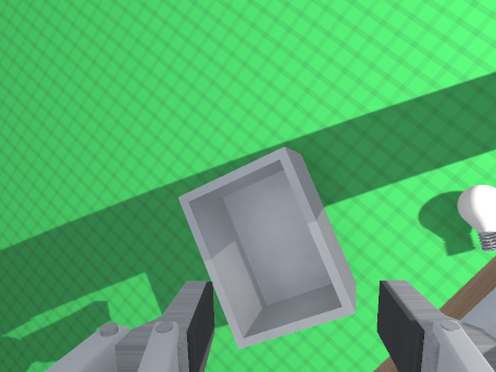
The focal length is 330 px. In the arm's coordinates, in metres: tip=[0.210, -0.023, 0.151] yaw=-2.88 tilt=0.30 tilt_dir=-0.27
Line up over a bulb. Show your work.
Bulb: pixel (484, 214)
Where the gripper would land: (334, 227)
Gap right in the picture ≈ 0.121 m
Gap up in the picture ≈ 0.019 m
Picture right, in the arm's axes = (cos(yaw), sin(yaw)) = (cos(-2.88), sin(-2.88)) = (-0.966, -0.259)
Picture up, in the arm's axes = (-sin(yaw), cos(yaw)) = (0.259, -0.966)
Move = gap right × picture right + gap up × picture up = 0.121 × (-0.966, -0.259) + 0.019 × (0.259, -0.966) = (-0.112, -0.050) m
Target = tip + move = (0.210, -0.023) + (-0.112, -0.050) = (0.098, -0.073) m
Length of the move = √((-0.112)² + (-0.050)²) = 0.123 m
Lined up already (within 0.02 m)? 0.123 ≥ 0.02, so no
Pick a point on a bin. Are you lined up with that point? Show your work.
Bin: pixel (270, 249)
Where the gripper would land: (334, 227)
Gap right in the picture ≈ -0.067 m
Gap up in the picture ≈ -0.025 m
Picture right, in the arm's axes = (cos(yaw), sin(yaw)) = (cos(-2.88), sin(-2.88)) = (-0.966, -0.259)
Picture up, in the arm's axes = (-sin(yaw), cos(yaw)) = (0.259, -0.966)
Move = gap right × picture right + gap up × picture up = -0.067 × (-0.966, -0.259) + (-0.025) × (0.259, -0.966) = (0.058, 0.042) m
Target = tip + move = (0.210, -0.023) + (0.058, 0.042) = (0.268, 0.019) m
Length of the move = √(0.058² + 0.042²) = 0.072 m
Lined up (within 0.02 m)? 0.072 ≥ 0.02, so no
